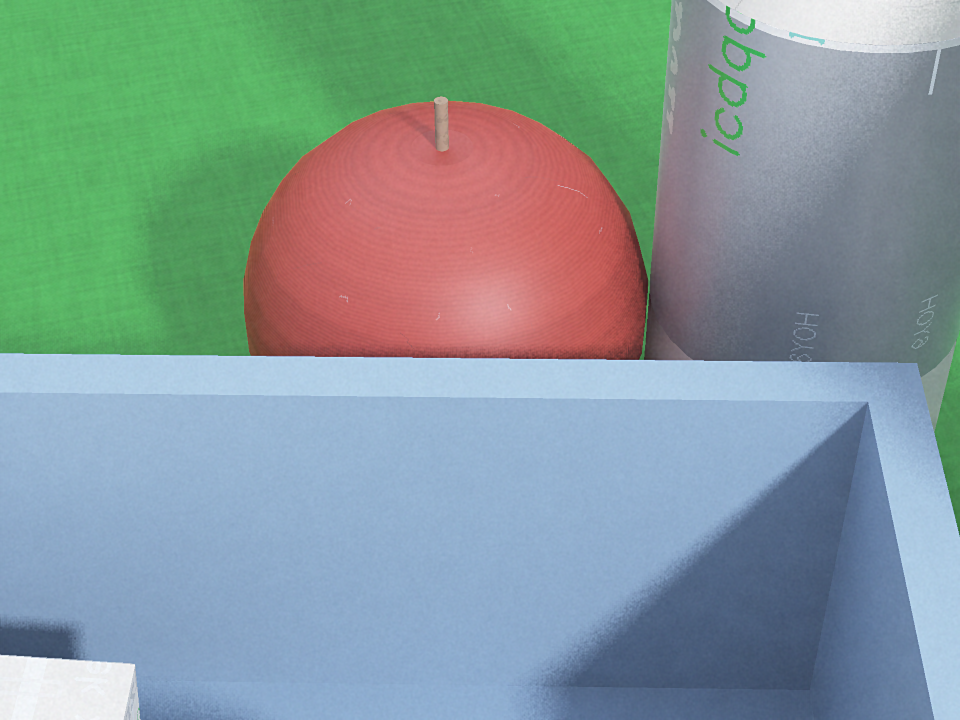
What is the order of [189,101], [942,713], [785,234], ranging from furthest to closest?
1. [189,101]
2. [785,234]
3. [942,713]

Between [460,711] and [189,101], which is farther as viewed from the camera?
[189,101]

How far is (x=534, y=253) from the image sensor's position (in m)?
0.304

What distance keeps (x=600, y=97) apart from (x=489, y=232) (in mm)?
163

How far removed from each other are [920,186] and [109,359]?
0.134 metres

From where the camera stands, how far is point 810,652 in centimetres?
30.2

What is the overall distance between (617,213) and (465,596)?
7.9cm

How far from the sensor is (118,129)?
17.57 inches

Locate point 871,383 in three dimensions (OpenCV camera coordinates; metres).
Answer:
(0.060, 0.004, 0.263)

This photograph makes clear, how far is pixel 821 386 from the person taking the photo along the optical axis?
0.263 m

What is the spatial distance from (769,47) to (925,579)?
0.087 meters

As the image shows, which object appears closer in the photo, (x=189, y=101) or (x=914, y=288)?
(x=914, y=288)

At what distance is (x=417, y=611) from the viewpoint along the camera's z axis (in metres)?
0.297

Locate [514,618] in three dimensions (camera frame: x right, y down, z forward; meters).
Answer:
(0.006, 0.045, 0.297)

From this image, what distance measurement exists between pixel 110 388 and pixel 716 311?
0.359 ft

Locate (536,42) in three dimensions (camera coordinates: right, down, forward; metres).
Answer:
(0.016, -0.088, 0.476)

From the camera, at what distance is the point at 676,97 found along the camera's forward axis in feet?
0.965

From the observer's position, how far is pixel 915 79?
0.872 feet

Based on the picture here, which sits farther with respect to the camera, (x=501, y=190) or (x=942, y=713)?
(x=501, y=190)

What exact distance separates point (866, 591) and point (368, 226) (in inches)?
4.24

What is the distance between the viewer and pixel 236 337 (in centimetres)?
38.6

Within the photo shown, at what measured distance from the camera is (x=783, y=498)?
0.903ft

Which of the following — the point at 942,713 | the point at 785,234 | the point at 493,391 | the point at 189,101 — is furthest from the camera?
the point at 189,101
